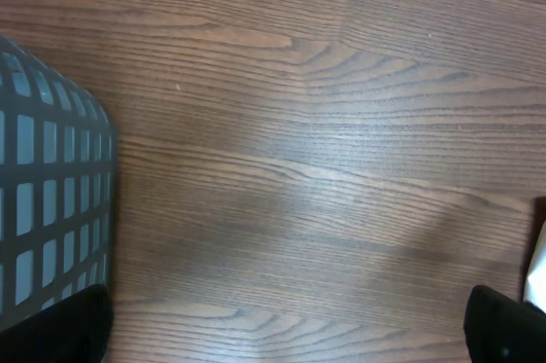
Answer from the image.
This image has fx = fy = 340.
For the TCP to aim directly at the grey plastic basket near column 36, row 138, the required in-plane correction is 132 mm to the left and 17 mm up.
Relative to the camera, the grey plastic basket near column 36, row 138 sits at a depth of 178 mm.
